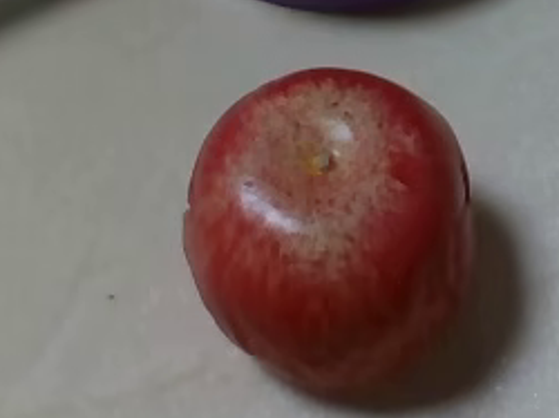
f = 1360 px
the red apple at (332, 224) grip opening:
7.1 cm
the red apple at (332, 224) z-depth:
31.8 cm
